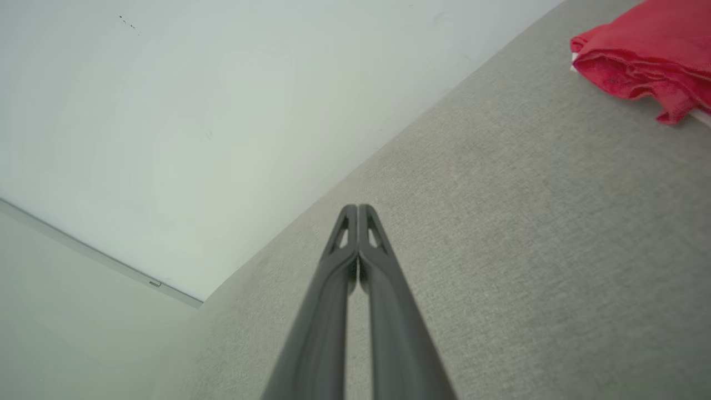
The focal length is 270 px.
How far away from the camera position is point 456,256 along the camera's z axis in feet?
0.699

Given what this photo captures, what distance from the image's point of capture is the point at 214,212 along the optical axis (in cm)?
79.1

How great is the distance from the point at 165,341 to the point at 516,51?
4.172 ft

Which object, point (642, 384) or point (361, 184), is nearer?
point (642, 384)

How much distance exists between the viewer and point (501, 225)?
20.2 centimetres

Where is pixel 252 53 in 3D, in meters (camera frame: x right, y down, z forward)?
(-0.211, -0.299, 0.563)

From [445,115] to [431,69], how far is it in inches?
10.02

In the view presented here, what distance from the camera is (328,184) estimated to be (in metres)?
0.724

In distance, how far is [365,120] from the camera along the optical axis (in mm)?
634

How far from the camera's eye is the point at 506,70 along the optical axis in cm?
33.5

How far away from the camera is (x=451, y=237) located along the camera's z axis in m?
0.227

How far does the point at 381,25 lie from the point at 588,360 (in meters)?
0.586

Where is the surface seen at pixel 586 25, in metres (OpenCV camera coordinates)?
(0.253, -0.185, 0.281)

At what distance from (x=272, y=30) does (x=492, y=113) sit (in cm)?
46.6

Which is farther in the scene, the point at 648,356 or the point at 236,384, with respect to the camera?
the point at 236,384

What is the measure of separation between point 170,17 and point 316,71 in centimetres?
30.6

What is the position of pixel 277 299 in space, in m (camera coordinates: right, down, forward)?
(-0.106, 0.144, 0.378)

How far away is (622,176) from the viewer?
16.5 centimetres

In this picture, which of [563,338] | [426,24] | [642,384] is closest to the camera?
[642,384]

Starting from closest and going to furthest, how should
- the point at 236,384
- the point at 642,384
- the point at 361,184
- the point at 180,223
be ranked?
the point at 642,384 < the point at 236,384 < the point at 361,184 < the point at 180,223

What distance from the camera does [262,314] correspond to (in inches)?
15.08

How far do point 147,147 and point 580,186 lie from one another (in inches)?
33.75

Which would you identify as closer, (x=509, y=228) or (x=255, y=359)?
(x=509, y=228)
